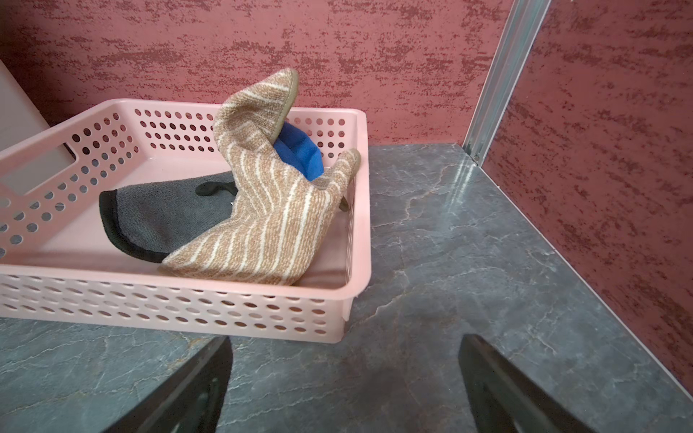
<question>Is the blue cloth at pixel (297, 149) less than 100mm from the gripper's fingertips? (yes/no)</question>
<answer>No.</answer>
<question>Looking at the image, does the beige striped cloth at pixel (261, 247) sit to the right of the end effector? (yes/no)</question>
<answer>No.</answer>
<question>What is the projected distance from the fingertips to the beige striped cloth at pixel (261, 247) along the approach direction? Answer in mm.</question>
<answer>89</answer>
